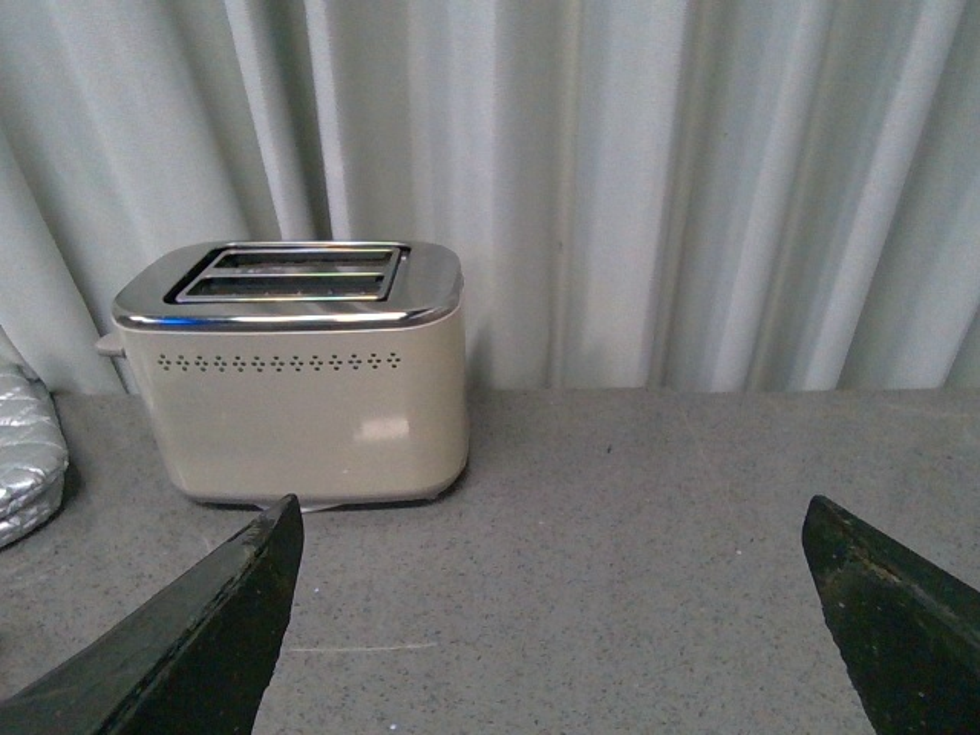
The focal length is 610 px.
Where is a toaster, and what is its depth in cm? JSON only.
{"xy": [297, 377], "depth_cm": 42.9}
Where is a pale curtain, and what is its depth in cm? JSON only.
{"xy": [660, 182], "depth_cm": 55.2}
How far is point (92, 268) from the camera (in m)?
0.626
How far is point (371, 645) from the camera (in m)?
0.397
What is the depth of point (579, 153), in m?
0.594
